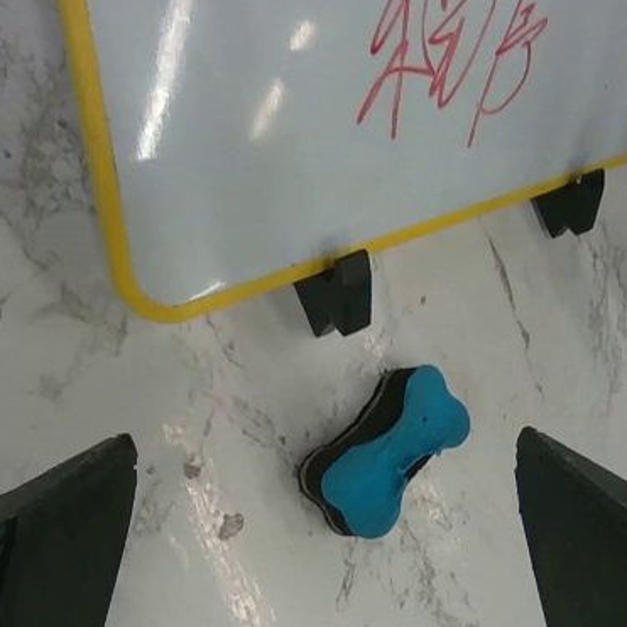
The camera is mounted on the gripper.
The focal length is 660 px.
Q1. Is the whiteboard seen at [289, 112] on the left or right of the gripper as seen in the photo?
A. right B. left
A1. B

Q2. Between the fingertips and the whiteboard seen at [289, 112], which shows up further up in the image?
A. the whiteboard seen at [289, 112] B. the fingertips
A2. A

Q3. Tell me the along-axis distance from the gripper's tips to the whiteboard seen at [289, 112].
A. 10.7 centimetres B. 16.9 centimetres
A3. A

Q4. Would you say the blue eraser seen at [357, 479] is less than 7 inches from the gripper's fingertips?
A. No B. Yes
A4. B

